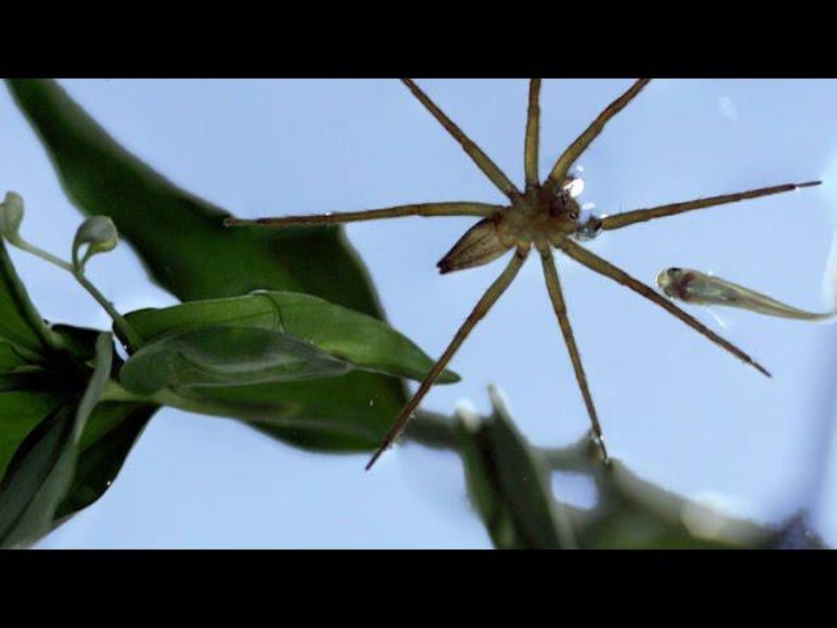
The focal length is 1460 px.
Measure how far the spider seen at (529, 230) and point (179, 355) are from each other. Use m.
Close to 0.052m.
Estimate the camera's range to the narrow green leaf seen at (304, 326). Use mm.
Its depth is about 167mm.
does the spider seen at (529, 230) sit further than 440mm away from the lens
No
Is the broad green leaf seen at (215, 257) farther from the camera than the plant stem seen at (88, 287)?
Yes
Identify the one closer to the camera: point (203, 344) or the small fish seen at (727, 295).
Point (203, 344) is closest.
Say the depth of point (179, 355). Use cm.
Somewhere near 15.8cm.
